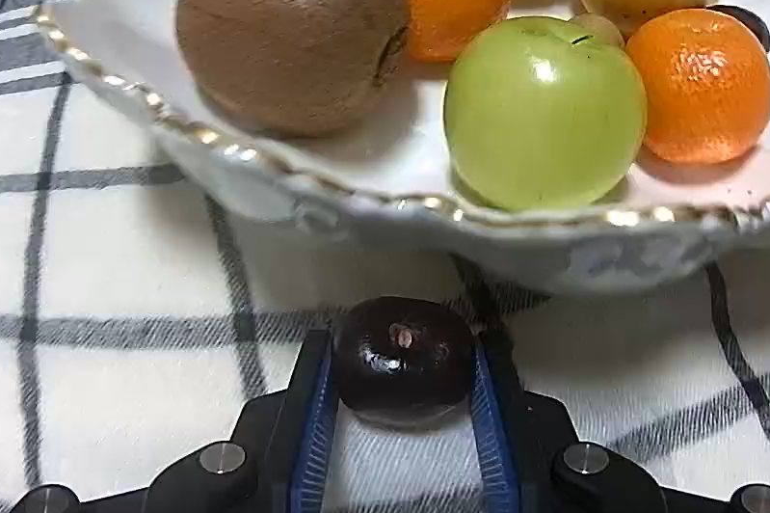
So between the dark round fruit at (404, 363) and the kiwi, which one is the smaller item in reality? the dark round fruit
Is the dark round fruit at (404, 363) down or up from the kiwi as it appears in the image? down
